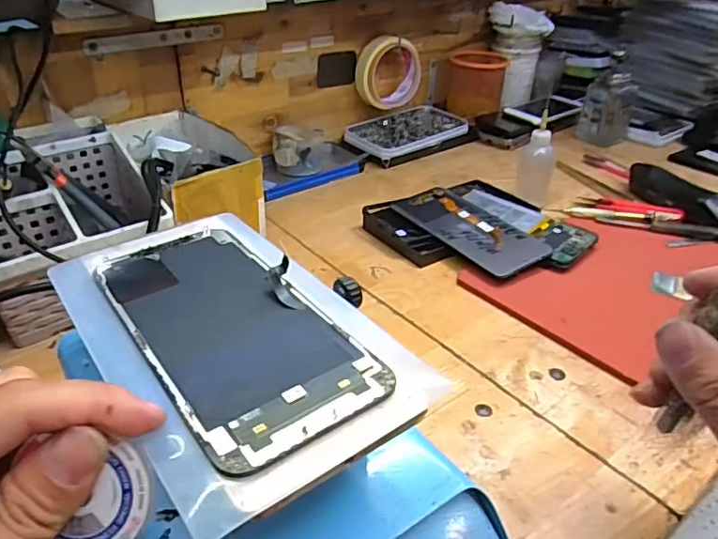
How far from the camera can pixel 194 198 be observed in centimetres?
48.0

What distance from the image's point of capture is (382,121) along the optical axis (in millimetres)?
792

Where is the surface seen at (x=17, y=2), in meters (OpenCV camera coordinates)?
(-0.294, -0.230, 0.456)

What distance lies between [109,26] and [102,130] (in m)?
0.096

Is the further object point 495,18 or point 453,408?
point 495,18

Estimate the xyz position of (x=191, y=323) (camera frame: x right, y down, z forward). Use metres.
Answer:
(-0.074, 0.024, 0.240)

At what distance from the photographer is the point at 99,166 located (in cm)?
52.1

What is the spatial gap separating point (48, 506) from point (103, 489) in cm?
1.9

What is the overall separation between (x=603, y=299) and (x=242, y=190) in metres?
0.334

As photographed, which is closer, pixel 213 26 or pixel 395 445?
pixel 395 445

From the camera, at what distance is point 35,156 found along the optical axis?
0.427m

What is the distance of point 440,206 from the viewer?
0.583 metres

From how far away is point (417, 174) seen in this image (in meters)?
0.705

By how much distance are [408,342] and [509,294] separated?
111 millimetres

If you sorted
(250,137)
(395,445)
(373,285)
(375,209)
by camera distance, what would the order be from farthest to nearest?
1. (250,137)
2. (375,209)
3. (373,285)
4. (395,445)

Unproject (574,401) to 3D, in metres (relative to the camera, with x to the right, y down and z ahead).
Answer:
(0.151, 0.093, 0.396)

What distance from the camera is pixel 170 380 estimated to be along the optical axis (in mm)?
208

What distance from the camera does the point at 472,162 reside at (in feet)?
2.435

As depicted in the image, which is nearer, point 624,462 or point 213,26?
point 624,462

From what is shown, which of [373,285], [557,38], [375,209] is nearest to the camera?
[373,285]

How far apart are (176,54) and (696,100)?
2.343 ft

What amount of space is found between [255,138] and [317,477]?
0.570m

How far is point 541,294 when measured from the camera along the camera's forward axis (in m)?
0.492
